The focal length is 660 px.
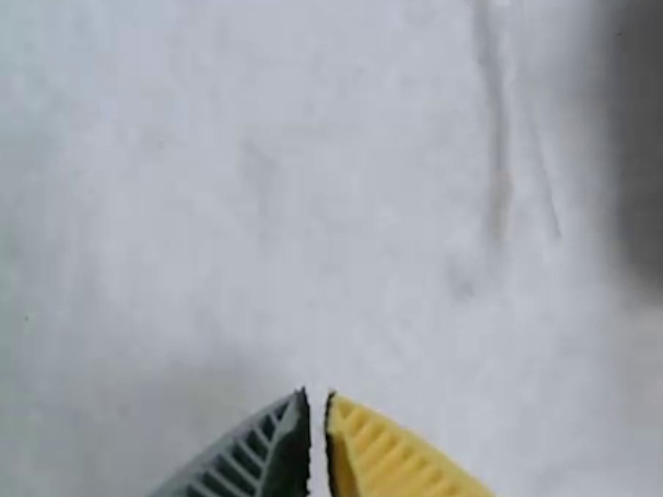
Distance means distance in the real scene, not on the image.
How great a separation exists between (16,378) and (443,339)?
10.5cm

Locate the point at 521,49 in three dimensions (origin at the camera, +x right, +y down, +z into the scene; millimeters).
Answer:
(51, -53, 179)

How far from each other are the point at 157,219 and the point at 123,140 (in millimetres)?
25

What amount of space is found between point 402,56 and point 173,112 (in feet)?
0.21

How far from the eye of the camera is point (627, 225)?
6.38 inches

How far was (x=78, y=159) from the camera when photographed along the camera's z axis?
0.18 m

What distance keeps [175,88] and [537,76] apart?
0.10 metres

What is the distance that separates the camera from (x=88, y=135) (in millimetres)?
182

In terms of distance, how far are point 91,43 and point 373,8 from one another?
7.8cm

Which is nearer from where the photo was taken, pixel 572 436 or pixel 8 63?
pixel 572 436

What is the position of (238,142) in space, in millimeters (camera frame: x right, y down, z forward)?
(-25, -28, 178)

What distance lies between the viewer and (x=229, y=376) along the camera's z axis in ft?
0.53

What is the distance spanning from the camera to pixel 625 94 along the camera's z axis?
17.3cm

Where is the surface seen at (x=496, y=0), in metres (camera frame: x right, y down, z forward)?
(0.045, -0.067, 0.184)

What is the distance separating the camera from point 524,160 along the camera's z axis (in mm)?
169

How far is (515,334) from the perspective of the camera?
15.6 centimetres

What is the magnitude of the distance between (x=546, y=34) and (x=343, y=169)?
6.6cm

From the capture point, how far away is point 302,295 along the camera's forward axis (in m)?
0.16

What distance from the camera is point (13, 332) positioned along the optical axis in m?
0.17
